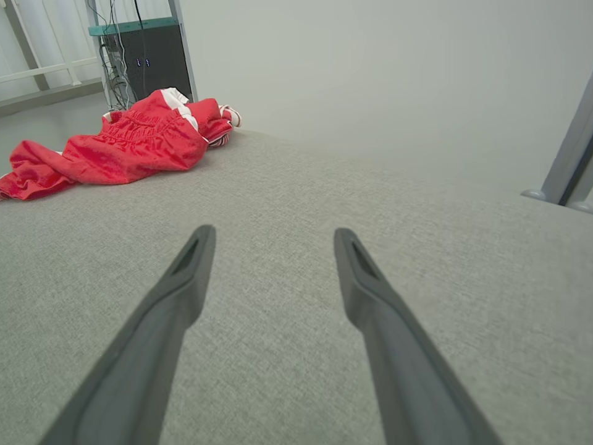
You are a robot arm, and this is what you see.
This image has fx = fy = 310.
Query: which one closer to camera, the surface at (x=453, y=254) or the surface at (x=162, y=38)?
[A] the surface at (x=162, y=38)
[B] the surface at (x=453, y=254)
Result: [B] the surface at (x=453, y=254)
Query: Estimate the distance from the camera to the surface at (x=357, y=314).
[A] 84mm
[B] 129mm
Result: [A] 84mm
Query: Give me the depth of the surface at (x=208, y=175).
[A] 645mm
[B] 349mm
Result: [B] 349mm
Query: Estimate the true distance between the surface at (x=372, y=222) and the surface at (x=357, y=314).
[A] 354mm
[B] 187mm
Result: [B] 187mm
Query: Find the real distance, not the image one, between the surface at (x=539, y=156) and the surface at (x=208, y=175).
[A] 327mm
[B] 538mm
Result: [B] 538mm
Query: which of the surface at (x=38, y=220) and the surface at (x=539, y=156) does the camera see from farther away
[A] the surface at (x=38, y=220)
[B] the surface at (x=539, y=156)
Result: [B] the surface at (x=539, y=156)
